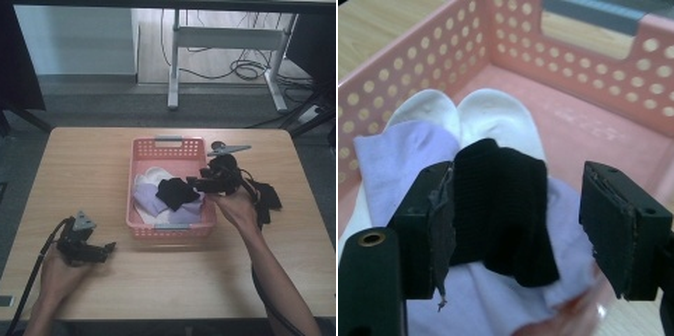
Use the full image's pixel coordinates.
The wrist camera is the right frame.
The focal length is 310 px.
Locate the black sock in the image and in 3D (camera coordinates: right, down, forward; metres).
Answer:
[504,210], at (-0.001, 0.023, 0.164)

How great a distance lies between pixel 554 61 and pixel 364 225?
21.1cm

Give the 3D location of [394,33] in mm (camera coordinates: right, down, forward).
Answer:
(-142, -172, 380)

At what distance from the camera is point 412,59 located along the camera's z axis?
24.1 cm

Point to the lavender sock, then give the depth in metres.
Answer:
(399, 161), 0.232 metres

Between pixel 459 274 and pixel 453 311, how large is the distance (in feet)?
0.070

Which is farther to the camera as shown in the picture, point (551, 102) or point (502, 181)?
point (551, 102)

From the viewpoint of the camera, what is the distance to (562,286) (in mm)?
166

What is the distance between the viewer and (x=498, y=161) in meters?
0.193

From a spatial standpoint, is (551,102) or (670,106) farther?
(551,102)

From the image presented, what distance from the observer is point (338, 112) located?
20.9 centimetres

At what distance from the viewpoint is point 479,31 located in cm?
28.8

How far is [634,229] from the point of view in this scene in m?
0.074

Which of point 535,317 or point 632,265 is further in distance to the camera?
point 535,317

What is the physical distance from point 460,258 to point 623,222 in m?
0.130

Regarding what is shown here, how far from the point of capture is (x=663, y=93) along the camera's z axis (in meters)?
0.231

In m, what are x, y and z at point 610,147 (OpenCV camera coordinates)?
(0.084, -0.016, 0.251)

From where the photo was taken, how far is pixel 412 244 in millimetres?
71

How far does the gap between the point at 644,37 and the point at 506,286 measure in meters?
0.190
